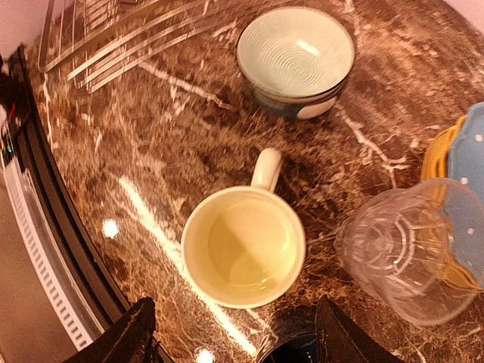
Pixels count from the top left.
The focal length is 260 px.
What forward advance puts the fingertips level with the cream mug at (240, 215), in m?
0.108m.
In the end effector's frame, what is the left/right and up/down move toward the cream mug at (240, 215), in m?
Right by 0.004m, then down by 0.022m.
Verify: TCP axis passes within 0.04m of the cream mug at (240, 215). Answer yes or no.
yes
